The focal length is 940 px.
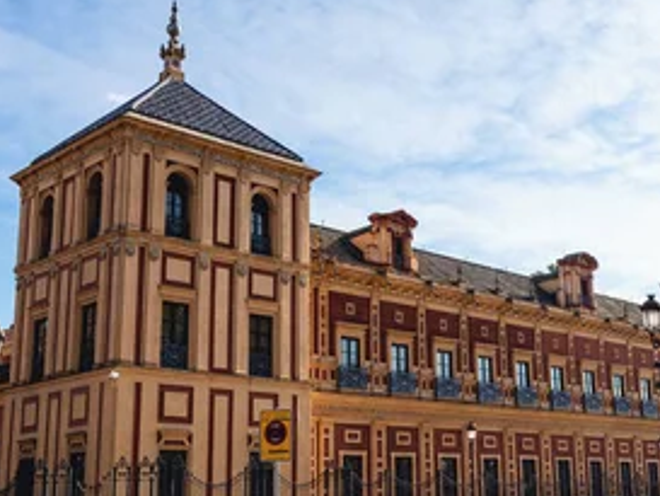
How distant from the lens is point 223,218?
98.2 feet

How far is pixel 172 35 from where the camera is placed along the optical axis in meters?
34.1

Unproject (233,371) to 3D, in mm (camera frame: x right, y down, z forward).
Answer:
(-2902, 3756, 28734)

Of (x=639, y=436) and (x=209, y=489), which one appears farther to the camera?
(x=639, y=436)

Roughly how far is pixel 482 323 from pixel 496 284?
3.23 m

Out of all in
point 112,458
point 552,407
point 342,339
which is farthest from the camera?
point 552,407

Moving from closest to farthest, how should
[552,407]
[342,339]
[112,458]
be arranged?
1. [112,458]
2. [342,339]
3. [552,407]

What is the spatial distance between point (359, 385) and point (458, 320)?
6.23 metres

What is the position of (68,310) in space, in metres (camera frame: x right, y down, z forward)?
(-7.89, 1.93, 29.26)

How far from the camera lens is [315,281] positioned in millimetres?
32909

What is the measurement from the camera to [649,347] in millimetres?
45600

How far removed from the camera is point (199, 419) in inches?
1089

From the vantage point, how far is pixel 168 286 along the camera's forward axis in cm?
2810

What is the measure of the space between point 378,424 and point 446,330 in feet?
17.7

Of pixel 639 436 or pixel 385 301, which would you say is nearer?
pixel 385 301

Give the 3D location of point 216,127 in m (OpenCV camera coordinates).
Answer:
(-3.66, -3.92, 31.13)

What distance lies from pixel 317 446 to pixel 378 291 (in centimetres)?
638

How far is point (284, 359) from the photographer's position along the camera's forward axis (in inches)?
1181

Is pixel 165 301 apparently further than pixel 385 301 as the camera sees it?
No

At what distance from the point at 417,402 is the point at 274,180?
9906 mm

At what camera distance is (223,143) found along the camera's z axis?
98.8ft

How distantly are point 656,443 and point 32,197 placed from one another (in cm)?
3061

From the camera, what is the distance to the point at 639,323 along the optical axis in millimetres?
46163
